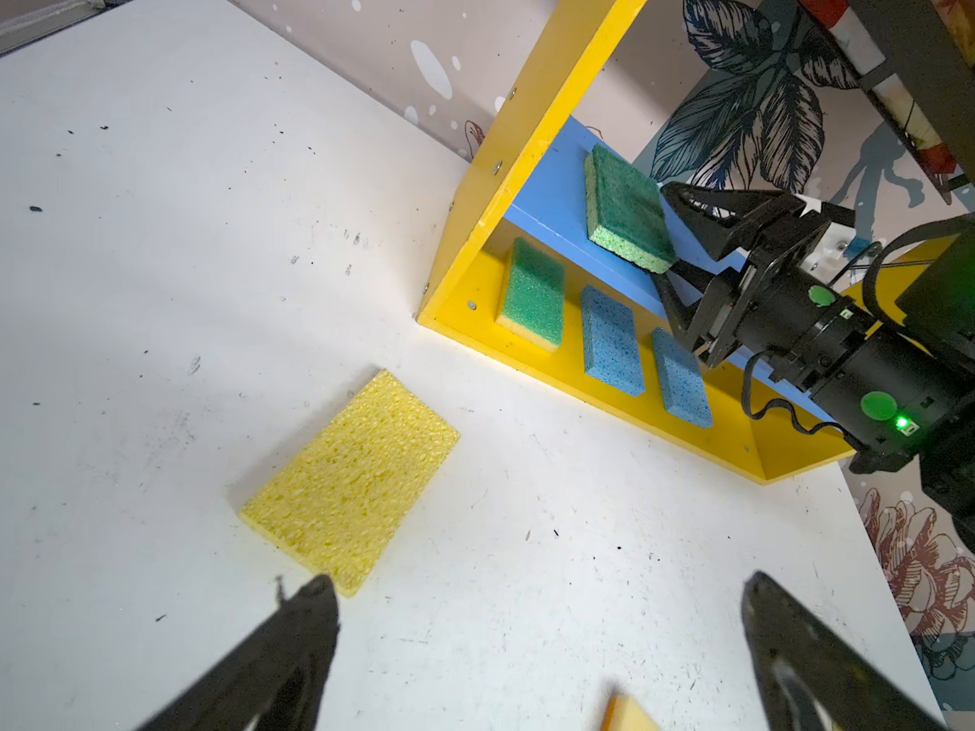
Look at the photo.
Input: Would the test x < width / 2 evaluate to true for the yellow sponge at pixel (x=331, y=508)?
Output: Yes
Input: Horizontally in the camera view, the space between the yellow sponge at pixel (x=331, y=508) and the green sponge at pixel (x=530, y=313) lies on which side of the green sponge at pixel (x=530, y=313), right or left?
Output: Left
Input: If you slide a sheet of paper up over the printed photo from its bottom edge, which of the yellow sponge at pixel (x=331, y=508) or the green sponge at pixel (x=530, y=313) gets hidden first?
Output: The yellow sponge
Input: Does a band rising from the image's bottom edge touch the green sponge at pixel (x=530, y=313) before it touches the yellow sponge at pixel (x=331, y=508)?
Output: No
